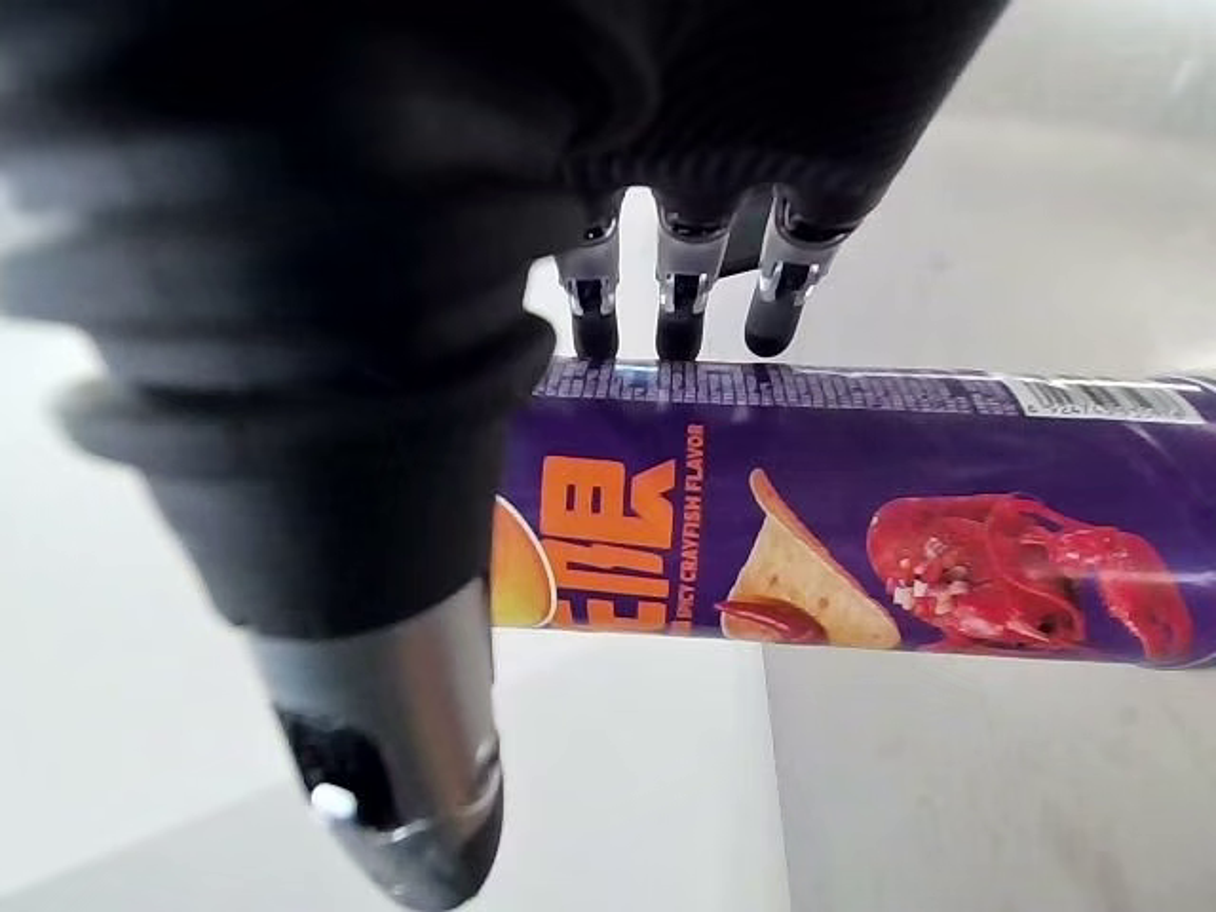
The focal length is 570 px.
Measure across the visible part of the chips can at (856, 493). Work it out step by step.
Physical size ≈ 6.2 cm
Endpoints: (852, 644), (860, 371)
Size in the image = sqrt((860 - 852)^2 + (644 - 371)^2) = 273 px
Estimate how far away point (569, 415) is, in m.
0.124
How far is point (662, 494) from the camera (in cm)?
12.0
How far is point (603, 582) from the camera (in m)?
0.127
